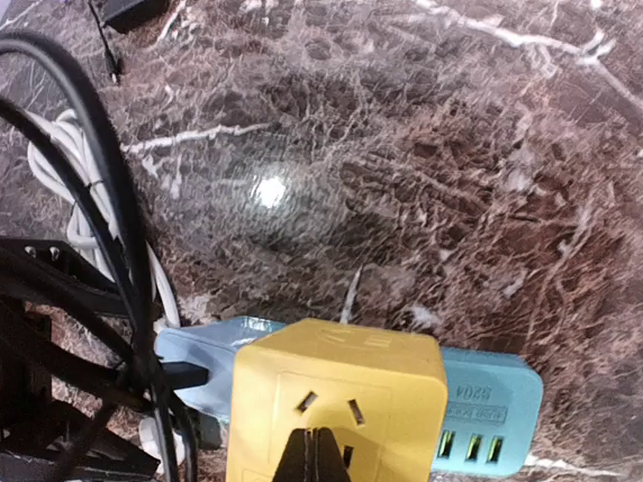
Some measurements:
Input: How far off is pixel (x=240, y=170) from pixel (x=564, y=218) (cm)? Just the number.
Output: 17.5
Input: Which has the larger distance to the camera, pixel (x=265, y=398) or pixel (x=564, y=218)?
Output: pixel (x=564, y=218)
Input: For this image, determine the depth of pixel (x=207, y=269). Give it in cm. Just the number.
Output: 21.3
